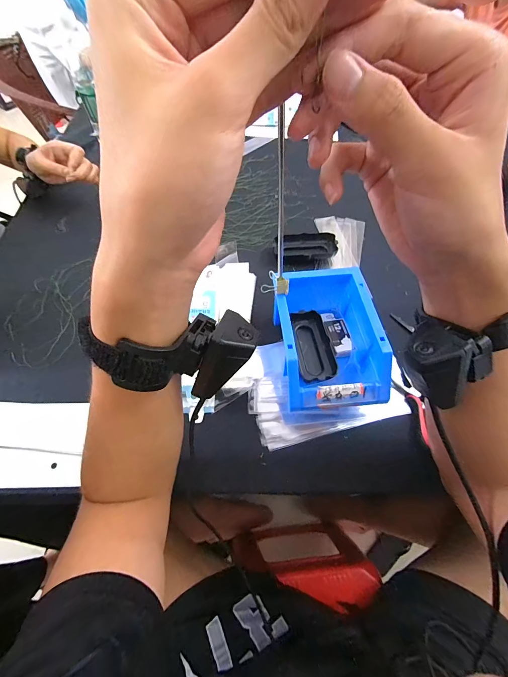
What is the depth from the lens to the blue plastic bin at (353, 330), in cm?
39.6
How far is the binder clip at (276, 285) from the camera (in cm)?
37.5
